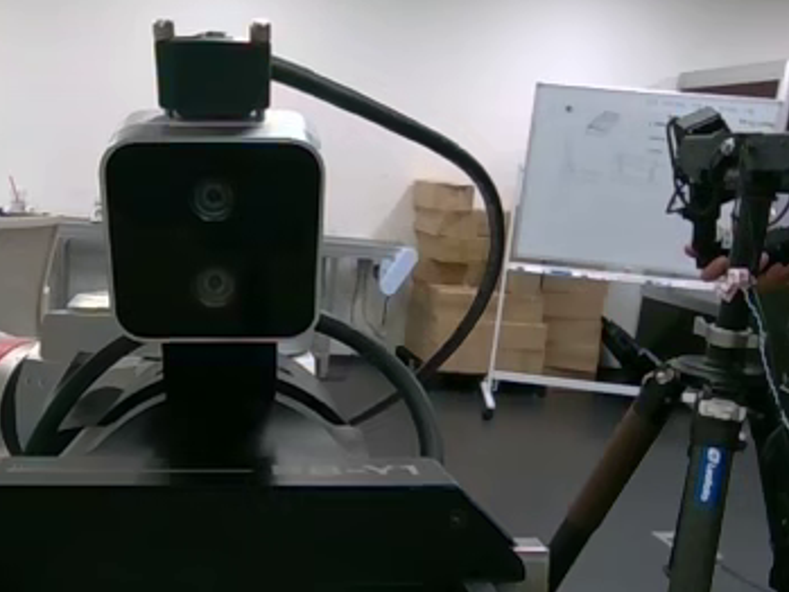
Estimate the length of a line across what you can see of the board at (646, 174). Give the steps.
Real span ≈ 86.9 cm
Endpoints: (635, 274), (656, 92)
Span in pixels = √((656 − 635)² + (274 − 92)²) = 183 px
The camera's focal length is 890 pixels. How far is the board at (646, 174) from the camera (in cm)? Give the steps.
Distance = focal length × real span ÷ span in pixels = 890 × 86.9 ÷ 183 = 422.6 cm
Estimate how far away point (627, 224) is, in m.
4.335
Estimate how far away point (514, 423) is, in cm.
463.6
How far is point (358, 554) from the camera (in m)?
0.162
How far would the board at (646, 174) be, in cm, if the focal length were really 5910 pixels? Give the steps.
Distance = focal length × real span ÷ span in pixels = 5910 × 86.9 ÷ 183 = 2806.4 cm
